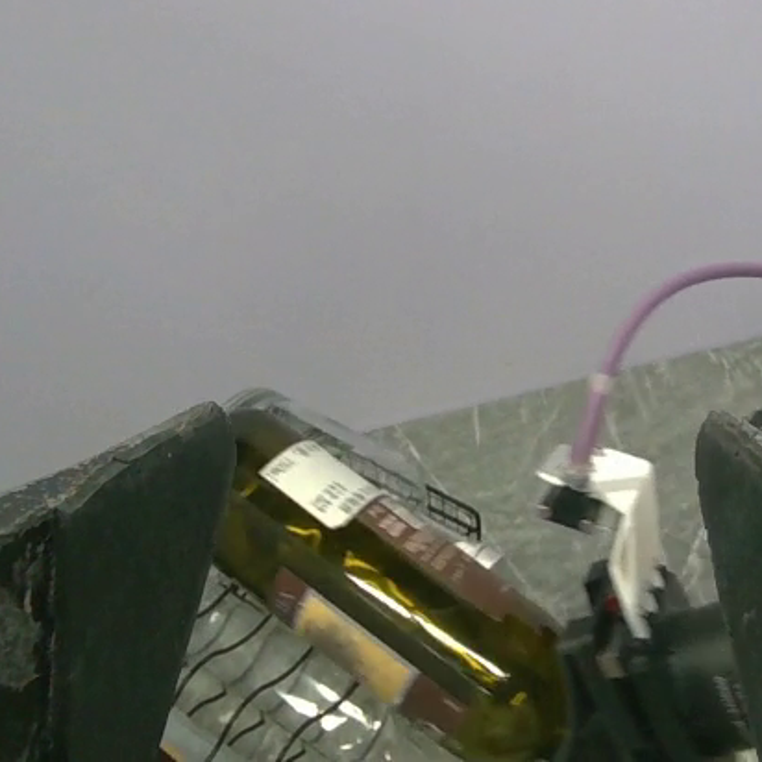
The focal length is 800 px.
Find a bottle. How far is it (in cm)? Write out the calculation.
Position in the image: (363, 577)
Endpoints: (331, 659), (435, 527)
Apparent size = sqrt((435 - 331)^2 + (659 - 527)^2) = 168 px
Actual size: about 7.4 cm
Depth = focal length * actual size / apparent size = 800 * 7.4 / 168 = 35.2 cm
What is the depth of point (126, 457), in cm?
10.8
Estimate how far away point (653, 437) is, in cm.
86.1
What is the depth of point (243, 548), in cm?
37.3
